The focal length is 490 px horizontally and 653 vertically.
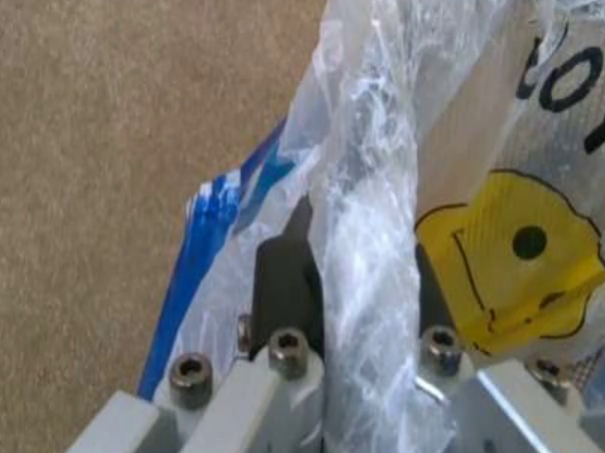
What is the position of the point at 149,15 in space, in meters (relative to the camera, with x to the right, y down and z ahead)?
(-0.173, -0.178, 0.539)

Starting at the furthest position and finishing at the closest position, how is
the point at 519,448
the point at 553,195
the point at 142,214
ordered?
the point at 142,214, the point at 553,195, the point at 519,448

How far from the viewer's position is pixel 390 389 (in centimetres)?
9.7

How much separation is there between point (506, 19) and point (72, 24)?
0.468 meters

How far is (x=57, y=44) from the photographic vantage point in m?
0.480

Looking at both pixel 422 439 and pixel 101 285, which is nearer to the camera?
pixel 422 439

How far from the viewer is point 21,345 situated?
385 mm

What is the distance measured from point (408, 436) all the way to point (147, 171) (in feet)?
1.412

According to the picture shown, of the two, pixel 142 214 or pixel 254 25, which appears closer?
pixel 142 214

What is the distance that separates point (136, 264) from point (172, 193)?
0.069 m

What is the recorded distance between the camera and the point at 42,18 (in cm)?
48.1

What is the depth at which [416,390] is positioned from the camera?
0.096 metres

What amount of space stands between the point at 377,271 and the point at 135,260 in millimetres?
384

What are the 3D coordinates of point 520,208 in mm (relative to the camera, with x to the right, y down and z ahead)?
(89, -6, 200)

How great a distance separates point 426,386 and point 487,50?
3.86 inches

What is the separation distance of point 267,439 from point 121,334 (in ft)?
1.235

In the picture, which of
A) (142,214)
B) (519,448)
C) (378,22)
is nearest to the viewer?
(519,448)

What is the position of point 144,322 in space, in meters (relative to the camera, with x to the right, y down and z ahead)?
(-0.144, 0.066, 0.433)

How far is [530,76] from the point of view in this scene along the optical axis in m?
0.174

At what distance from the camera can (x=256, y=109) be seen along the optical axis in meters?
0.564

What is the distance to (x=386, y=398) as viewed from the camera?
0.096 meters

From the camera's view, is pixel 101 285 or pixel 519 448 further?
pixel 101 285

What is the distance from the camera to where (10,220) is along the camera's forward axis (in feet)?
1.347
